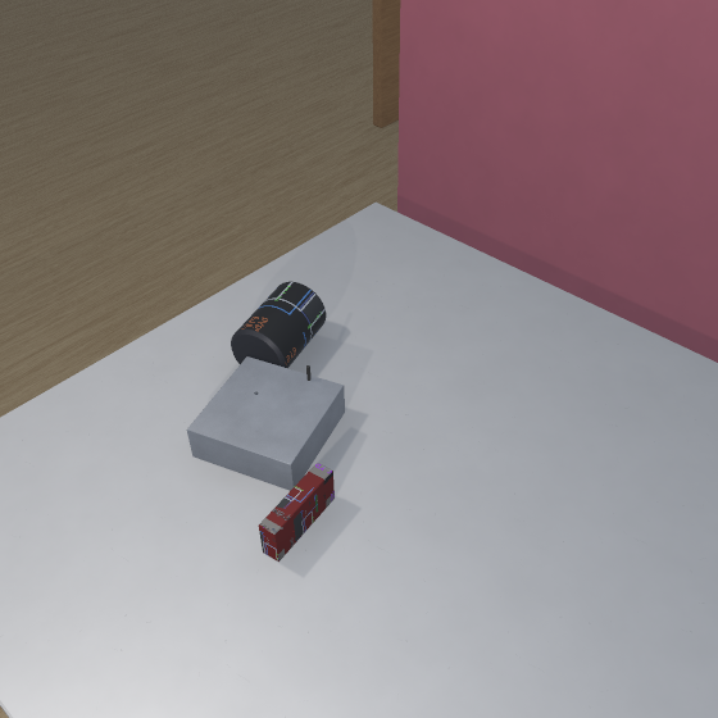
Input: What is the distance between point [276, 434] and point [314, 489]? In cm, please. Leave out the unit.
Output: 8.8
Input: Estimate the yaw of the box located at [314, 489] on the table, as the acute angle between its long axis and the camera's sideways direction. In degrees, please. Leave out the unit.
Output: 56
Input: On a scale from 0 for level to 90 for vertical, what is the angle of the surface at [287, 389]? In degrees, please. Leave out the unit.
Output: 0
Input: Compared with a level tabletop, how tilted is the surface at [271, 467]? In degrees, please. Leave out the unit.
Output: 90
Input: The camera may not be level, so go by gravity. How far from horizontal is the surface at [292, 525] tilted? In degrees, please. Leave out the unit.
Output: 89
